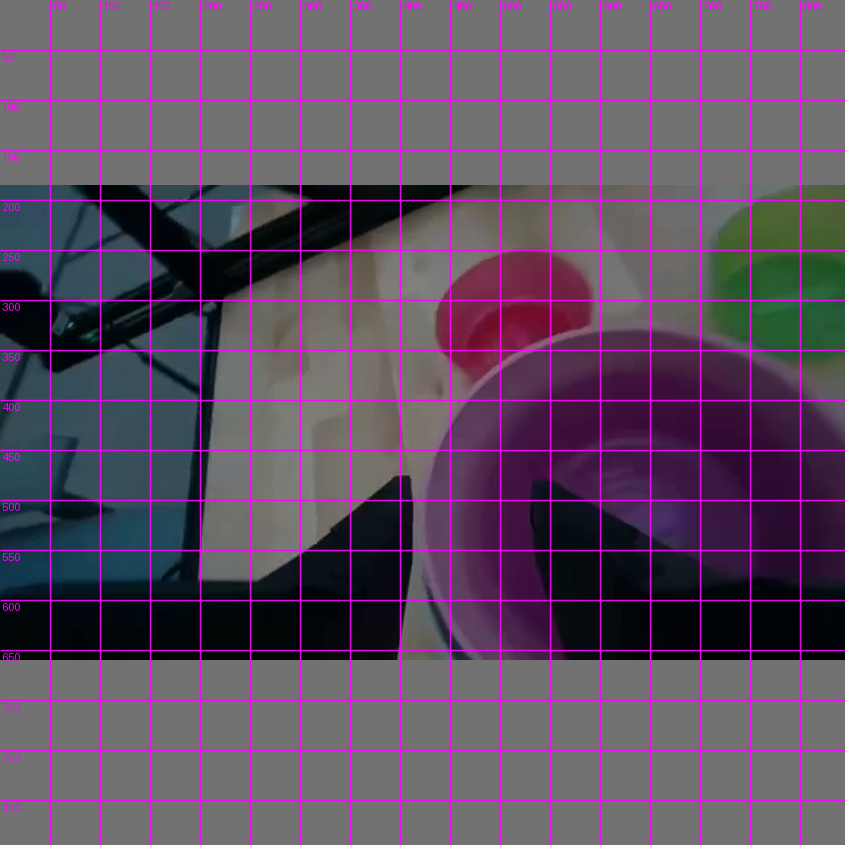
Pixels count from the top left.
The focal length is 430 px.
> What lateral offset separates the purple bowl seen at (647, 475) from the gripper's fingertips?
10cm right
